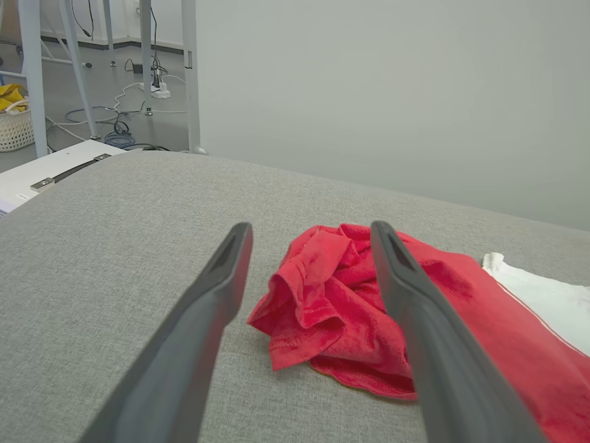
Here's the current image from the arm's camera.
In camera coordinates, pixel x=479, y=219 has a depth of 0.41 m.
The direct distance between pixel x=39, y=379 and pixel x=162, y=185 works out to 0.23 m.
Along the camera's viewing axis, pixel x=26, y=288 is 0.23 m out.
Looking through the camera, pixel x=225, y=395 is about 0.19 m away.
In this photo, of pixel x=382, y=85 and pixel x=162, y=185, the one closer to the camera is pixel x=162, y=185.
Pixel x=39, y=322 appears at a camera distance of 0.21 m.
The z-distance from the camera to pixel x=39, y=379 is 0.18 m.
